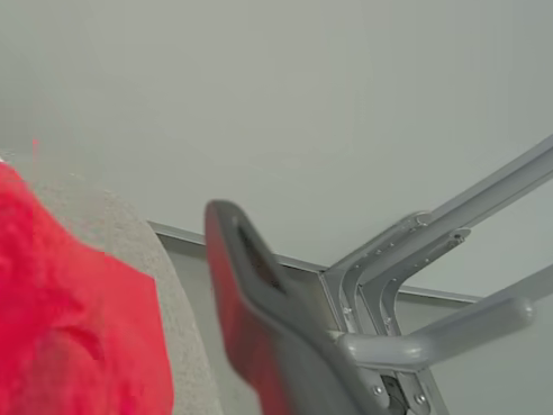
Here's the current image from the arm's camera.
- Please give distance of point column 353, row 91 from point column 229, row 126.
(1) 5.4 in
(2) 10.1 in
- 1
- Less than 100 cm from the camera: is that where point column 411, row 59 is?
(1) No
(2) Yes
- 2
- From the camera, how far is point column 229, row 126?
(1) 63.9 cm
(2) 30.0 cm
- 1
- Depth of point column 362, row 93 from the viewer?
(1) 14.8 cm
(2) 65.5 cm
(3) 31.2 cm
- 2
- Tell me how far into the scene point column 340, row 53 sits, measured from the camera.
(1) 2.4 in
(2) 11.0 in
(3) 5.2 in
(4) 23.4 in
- 4
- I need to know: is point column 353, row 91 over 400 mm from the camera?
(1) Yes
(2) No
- 1
